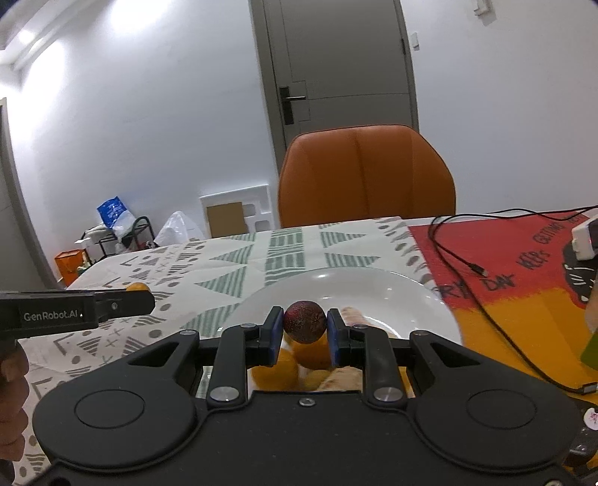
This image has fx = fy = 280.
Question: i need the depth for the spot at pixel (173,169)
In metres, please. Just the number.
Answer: 1.646

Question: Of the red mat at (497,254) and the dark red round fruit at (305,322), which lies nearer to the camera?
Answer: dark red round fruit

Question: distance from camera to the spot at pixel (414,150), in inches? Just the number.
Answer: 27.2

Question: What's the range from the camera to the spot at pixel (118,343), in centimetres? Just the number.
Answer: 27.3

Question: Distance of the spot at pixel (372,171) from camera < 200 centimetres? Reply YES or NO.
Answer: YES

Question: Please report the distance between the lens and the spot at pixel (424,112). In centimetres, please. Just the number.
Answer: 136.4

